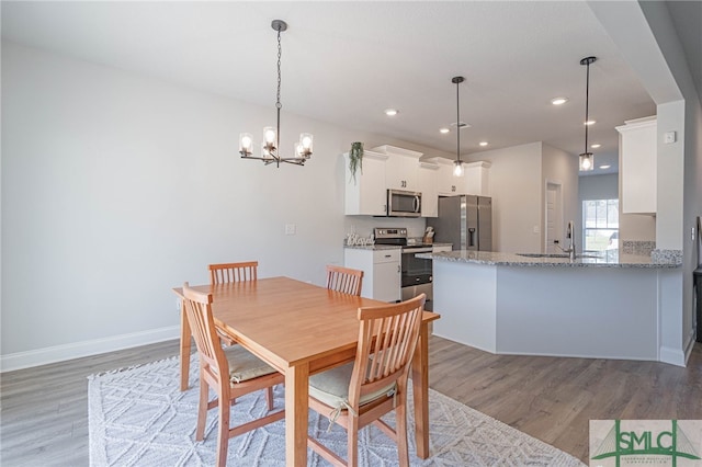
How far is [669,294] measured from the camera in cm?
287

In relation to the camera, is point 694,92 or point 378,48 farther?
point 694,92

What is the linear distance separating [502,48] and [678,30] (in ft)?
3.83

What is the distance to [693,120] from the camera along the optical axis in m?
3.11

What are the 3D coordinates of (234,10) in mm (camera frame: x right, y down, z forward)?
(-768, -1468, 2260)

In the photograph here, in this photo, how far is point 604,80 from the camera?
3236 mm

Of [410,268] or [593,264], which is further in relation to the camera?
[410,268]

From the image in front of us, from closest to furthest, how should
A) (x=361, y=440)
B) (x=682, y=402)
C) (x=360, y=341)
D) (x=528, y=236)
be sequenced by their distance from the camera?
(x=360, y=341), (x=361, y=440), (x=682, y=402), (x=528, y=236)

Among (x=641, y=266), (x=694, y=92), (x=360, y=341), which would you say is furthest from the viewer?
(x=694, y=92)

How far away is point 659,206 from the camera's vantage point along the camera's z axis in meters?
2.93

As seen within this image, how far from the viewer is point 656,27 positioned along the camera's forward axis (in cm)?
193

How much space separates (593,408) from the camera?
7.11 feet

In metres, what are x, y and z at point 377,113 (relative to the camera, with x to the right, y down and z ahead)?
(0.33, -1.48, 4.24)

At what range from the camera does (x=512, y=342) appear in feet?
10.2

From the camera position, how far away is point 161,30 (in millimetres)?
2500

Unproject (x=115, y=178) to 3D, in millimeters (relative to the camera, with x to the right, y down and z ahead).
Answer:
(-2144, -505, 3131)

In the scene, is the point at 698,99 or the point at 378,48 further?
the point at 698,99

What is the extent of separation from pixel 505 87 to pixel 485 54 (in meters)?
0.80

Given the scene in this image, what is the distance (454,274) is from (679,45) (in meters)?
2.50

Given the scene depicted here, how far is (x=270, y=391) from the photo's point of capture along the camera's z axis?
2.14m

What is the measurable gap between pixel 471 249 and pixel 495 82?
2.80m

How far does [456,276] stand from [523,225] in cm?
299

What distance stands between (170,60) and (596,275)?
162 inches
